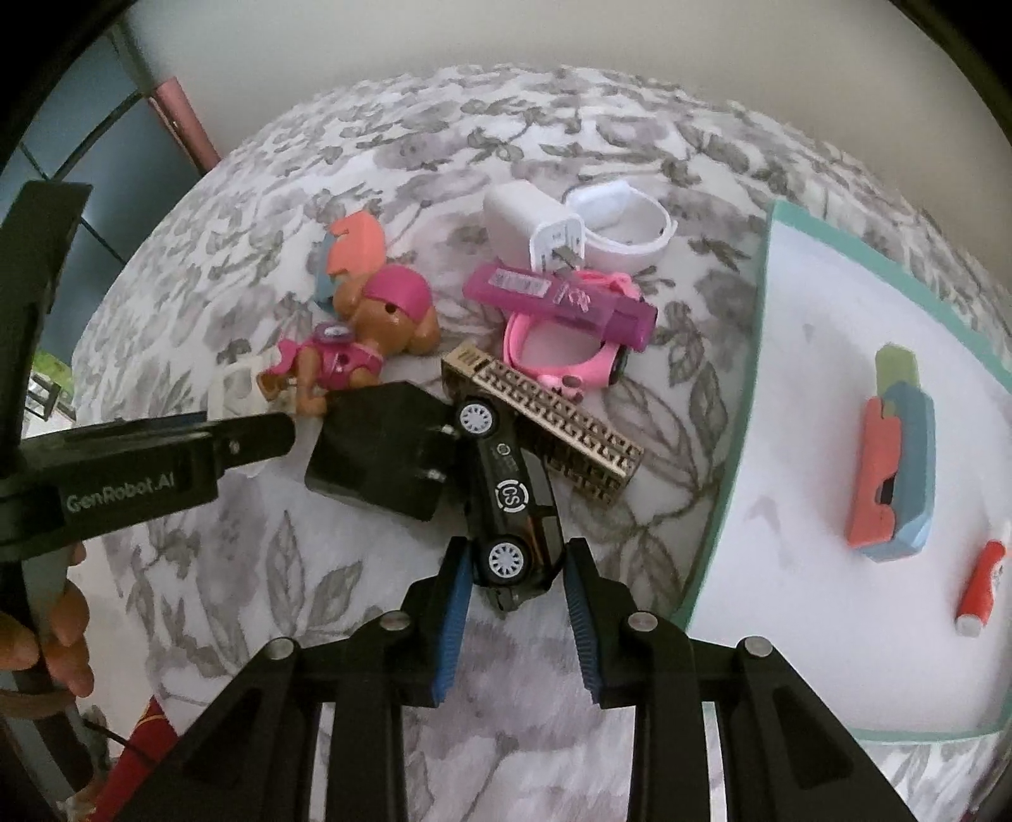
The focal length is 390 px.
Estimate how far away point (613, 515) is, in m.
0.135
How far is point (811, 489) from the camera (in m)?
0.122
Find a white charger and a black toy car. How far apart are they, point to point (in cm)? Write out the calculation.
White charger: pixel (529, 226), depth ~ 13.7 cm
Black toy car: pixel (514, 529), depth ~ 10.7 cm
Offset in the image plane ~ 11.0 cm
Depth offset = 13.7 - 10.7 = 3.0 cm
Total distance = sqrt(offset in the image plane**2 + depth offset**2) = sqrt(11.0**2 + 3.0**2) = 11.4 cm
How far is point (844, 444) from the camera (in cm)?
12.4
